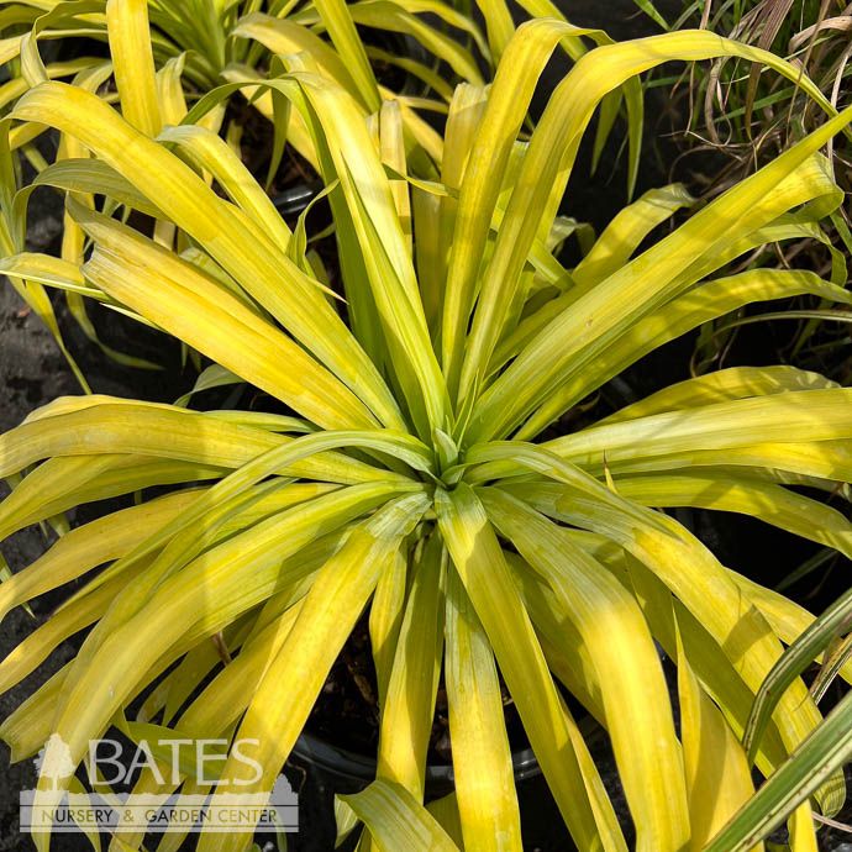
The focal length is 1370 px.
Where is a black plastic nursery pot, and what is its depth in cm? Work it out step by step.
Location: (364, 767)
Edges: (290, 757), (537, 774)
Apparent size = √((537 − 290)² + (774 − 757)²) = 248 px
Actual size ≈ 25.0 cm
Depth = focal length × actual size / apparent size = 1370 × 25.0 / 248 = 138.1 cm
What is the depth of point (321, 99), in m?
1.233
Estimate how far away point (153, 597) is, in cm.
110.9
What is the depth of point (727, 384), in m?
1.314
